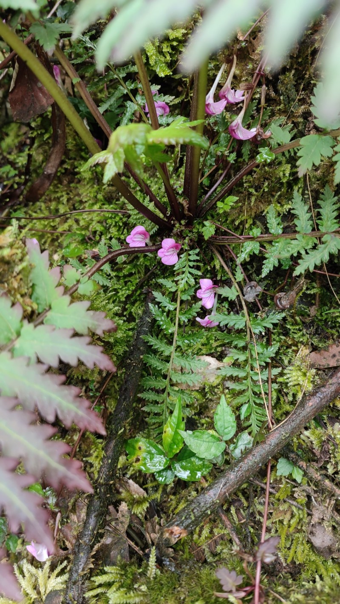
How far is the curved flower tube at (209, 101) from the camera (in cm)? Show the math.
Edge pixels: (221, 67), (221, 112)
Actual span: about 2.9 cm
Span in the image = 112 - 67 = 45 px
Focal length: about 610 px
Distance from the camera = focal length * actual span / span in the image = 610 * 2.9 / 45 = 39.3 cm
